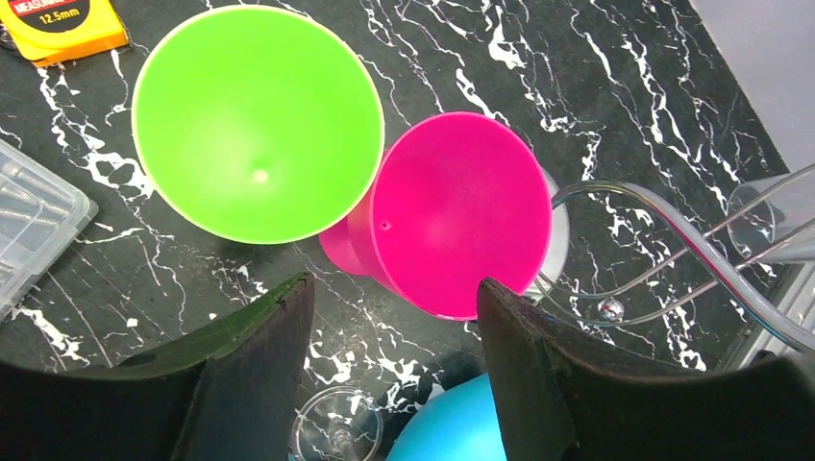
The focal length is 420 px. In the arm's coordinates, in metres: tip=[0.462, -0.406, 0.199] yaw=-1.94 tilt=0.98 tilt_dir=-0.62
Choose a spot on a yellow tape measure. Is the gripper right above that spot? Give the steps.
Yellow tape measure: at (63, 23)
Where the gripper would land: (315, 269)
Error right in the picture: about -0.156 m
Error up in the picture: about 0.148 m
Picture right, in the arm's axes = (cos(yaw), sin(yaw)) = (cos(-1.94), sin(-1.94)) = (-0.361, -0.933)
Picture up, in the arm's axes = (-sin(yaw), cos(yaw)) = (0.933, -0.361)
Move = error right * picture right + error up * picture up = -0.156 * (-0.361, -0.933) + 0.148 * (0.933, -0.361) = (0.194, 0.092) m
New position = tip + move = (0.462, -0.406) + (0.194, 0.092) = (0.656, -0.314) m
Distance to move = sqrt(0.194^2 + 0.092^2) = 0.215 m
Lined up (within 0.02 m)? 0.215 >= 0.02, so no
